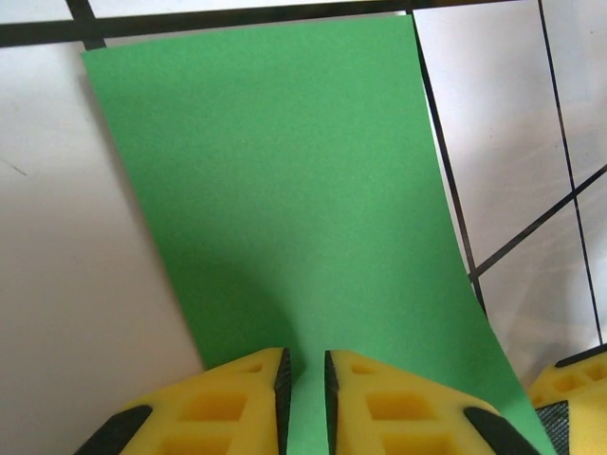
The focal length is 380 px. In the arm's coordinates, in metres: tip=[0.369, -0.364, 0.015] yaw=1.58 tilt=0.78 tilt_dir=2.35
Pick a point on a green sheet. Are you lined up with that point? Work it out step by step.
Green sheet: at (277, 146)
Where the gripper would land, going straight down: (296, 361)
Gap right in the picture ≈ -0.006 m
Gap up in the picture ≈ 0.056 m
Picture right, in the arm's axes = (cos(yaw), sin(yaw)) = (cos(1.58), sin(1.58)) = (-0.009, 1.000)
Picture up, in the arm's axes = (-sin(yaw), cos(yaw)) = (-1.000, -0.009)
Move = gap right * picture right + gap up * picture up = -0.006 * (-0.009, 1.000) + 0.056 * (-1.000, -0.009) = (-0.056, -0.007) m
Target = tip + move = (0.369, -0.364) + (-0.056, -0.007) = (0.313, -0.371) m
Distance to move = sqrt((-0.056)^2 + (-0.007)^2) = 0.056 m
Lined up (within 0.02 m)? 0.056 >= 0.02, so no
